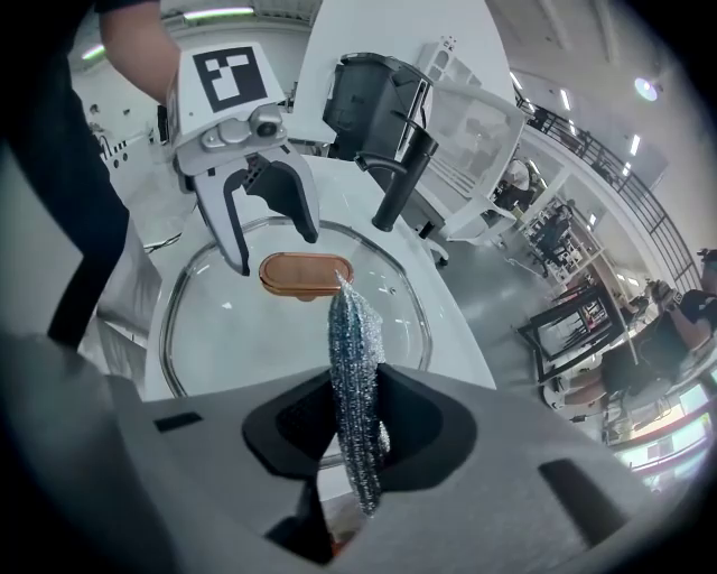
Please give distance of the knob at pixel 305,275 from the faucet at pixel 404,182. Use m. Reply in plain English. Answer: In the real scene, the knob at pixel 305,275 and the faucet at pixel 404,182 are separated by 0.231 metres, point to point.
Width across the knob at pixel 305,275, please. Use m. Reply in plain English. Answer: To fit around the knob at pixel 305,275, the fingers should spread 0.038 metres.
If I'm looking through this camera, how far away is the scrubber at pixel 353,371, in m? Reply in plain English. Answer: Along the camera's viewing axis, the scrubber at pixel 353,371 is 0.078 metres out.
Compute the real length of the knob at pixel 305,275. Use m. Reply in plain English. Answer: Measured end to end, the knob at pixel 305,275 is approximately 0.074 metres.
